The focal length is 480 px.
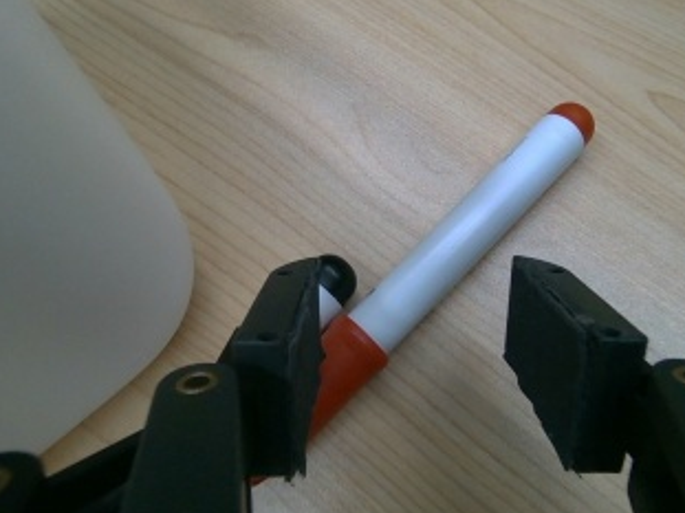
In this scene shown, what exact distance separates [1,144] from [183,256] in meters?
0.058

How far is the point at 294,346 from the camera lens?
73 mm

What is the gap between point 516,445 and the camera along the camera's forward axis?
0.377ft

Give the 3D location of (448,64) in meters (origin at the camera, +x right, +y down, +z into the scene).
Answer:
(0.035, -0.064, 0.158)

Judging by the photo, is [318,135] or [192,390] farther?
[318,135]

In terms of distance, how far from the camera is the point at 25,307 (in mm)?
81

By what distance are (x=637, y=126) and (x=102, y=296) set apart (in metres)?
0.152

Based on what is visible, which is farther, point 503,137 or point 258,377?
point 503,137

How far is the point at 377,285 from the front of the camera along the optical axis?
12.5 cm

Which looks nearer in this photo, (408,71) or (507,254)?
(507,254)

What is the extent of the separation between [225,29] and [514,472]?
6.68 inches

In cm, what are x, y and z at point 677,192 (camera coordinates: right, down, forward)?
(9.7, -1.9, 13.2)

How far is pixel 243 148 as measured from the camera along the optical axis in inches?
6.16

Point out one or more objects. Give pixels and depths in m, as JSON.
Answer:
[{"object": "red marker", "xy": [481, 227], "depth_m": 0.123}]

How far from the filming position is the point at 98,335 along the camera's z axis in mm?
101

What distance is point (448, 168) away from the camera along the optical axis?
0.474ft

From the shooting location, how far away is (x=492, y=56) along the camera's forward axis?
157 mm
